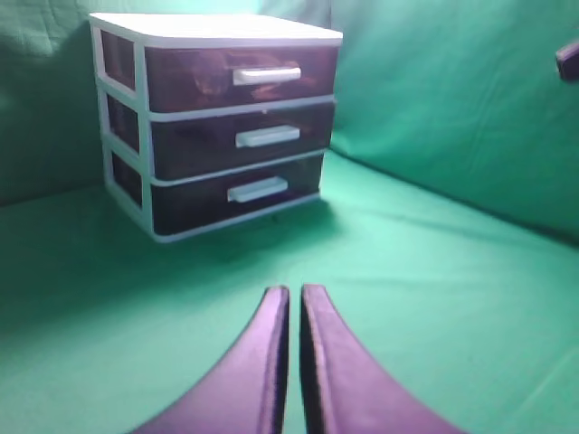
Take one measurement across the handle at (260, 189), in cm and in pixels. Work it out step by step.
Real span ≈ 10.8 cm
Edge pixels: (228, 198), (287, 182)
Span in pixels = √((287 - 228)² + (198 - 182)²) = 61 px
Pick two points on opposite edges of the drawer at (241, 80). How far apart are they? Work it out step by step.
Real span ≈ 7.6 cm
Edge pixels: (241, 49), (242, 104)
Span in pixels = √((242 - 241)² + (104 - 49)²) = 55 px
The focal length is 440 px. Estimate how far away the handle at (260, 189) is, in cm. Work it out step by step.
Distance from the camera = focal length · real span / span in pixels = 440 · 10.8 / 61 = 77.9 cm
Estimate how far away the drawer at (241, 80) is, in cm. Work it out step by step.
Distance from the camera = focal length · real span / span in pixels = 440 · 7.6 / 55 = 60.8 cm
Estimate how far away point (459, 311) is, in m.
0.590
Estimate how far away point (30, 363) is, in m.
0.454
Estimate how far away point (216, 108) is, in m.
0.630
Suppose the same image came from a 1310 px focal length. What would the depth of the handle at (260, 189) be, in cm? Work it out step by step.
Distance from the camera = focal length · real span / span in pixels = 1310 · 10.8 / 61 = 231.9 cm
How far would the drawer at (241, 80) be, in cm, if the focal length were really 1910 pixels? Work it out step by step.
Distance from the camera = focal length · real span / span in pixels = 1910 · 7.6 / 55 = 263.9 cm
